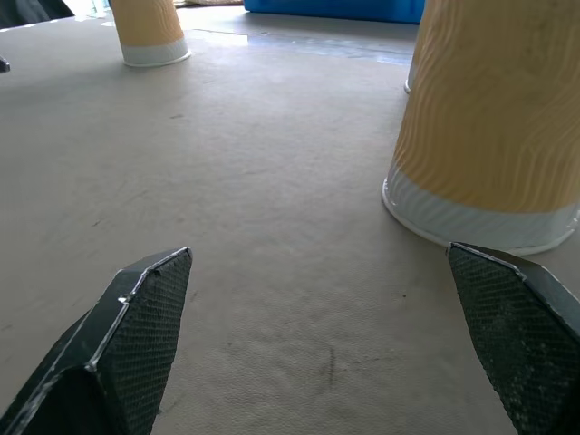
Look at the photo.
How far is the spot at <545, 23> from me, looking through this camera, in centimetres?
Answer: The depth is 9.7cm.
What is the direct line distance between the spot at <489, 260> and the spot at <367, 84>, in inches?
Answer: 9.3in
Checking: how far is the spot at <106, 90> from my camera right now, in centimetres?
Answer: 31.2cm, roughly.
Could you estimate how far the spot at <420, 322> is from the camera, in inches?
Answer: Close to 4.7in.
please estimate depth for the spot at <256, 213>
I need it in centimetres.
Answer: Roughly 16.8cm.
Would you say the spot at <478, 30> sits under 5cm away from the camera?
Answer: no
